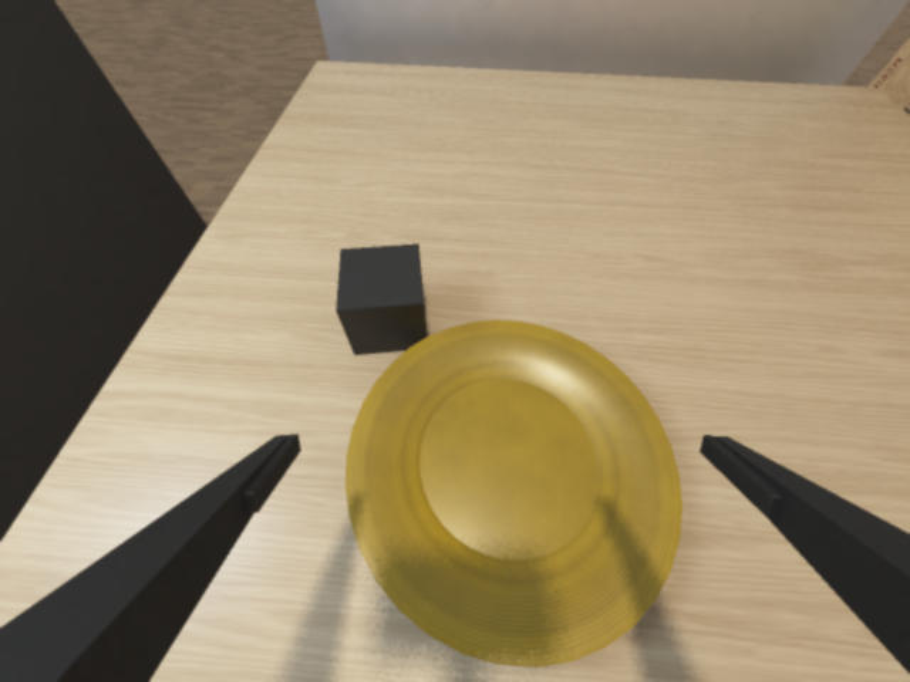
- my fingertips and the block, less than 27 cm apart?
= Yes
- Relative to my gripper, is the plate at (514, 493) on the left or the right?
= right
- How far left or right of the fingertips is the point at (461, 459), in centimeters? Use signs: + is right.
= -1.0
